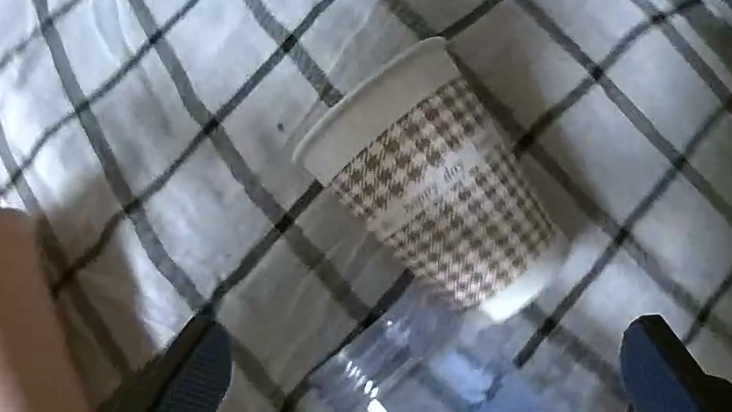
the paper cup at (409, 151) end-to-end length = 93 mm
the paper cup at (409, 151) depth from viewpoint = 174 mm
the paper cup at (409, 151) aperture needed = 54 mm
